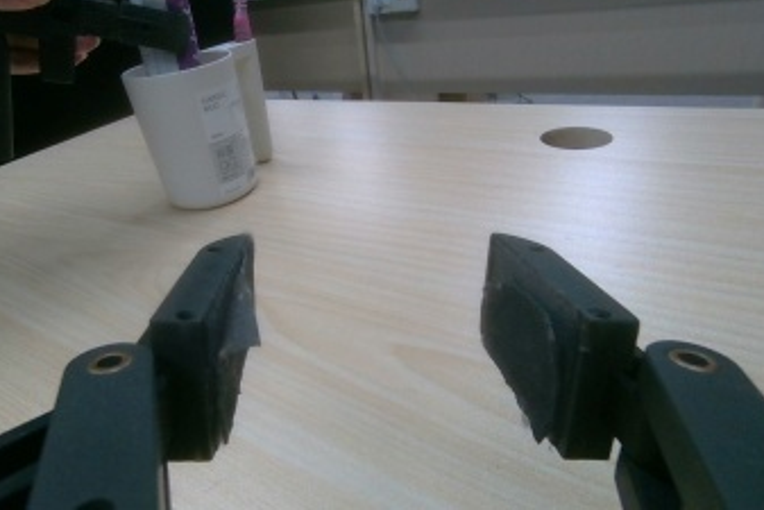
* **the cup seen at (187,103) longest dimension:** 9.5 centimetres
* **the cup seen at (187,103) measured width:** 6.8 centimetres
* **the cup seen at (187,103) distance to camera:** 31.3 centimetres
